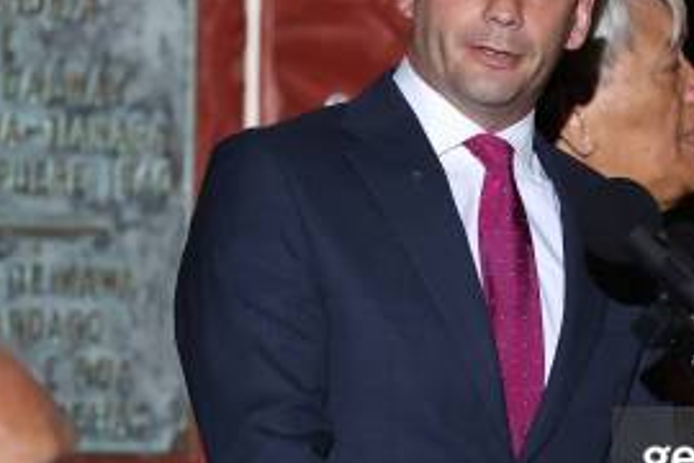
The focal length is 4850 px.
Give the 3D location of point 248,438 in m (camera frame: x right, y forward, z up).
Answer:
(-0.12, 5.81, -0.25)

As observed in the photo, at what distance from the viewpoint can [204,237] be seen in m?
6.08

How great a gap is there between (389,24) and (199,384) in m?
3.32

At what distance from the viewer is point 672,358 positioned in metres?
6.47

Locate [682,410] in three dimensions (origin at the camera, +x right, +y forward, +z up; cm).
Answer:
(45, 648, -24)

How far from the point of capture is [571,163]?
21.3ft

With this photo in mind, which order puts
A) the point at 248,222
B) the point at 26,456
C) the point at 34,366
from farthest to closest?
the point at 34,366 → the point at 248,222 → the point at 26,456

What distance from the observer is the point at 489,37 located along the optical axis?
624 cm

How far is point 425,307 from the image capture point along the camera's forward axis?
6.05m

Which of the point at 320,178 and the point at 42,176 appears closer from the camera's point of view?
the point at 320,178

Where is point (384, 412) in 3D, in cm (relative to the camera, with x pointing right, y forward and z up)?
(5, 599, -22)

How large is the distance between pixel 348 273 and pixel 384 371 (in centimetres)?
13

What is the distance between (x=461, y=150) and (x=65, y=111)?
2825 mm

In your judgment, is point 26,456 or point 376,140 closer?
point 26,456

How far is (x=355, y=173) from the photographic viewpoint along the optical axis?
6.18 meters

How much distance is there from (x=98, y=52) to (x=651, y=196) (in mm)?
2639

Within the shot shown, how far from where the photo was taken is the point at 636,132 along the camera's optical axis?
23.3ft

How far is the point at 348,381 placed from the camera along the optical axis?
5.99 m

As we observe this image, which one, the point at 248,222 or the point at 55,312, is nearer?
the point at 248,222

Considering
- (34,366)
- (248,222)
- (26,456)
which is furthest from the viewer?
(34,366)

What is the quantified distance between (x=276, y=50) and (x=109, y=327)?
62cm

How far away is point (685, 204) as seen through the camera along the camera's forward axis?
1006cm

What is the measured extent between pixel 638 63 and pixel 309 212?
45.8 inches
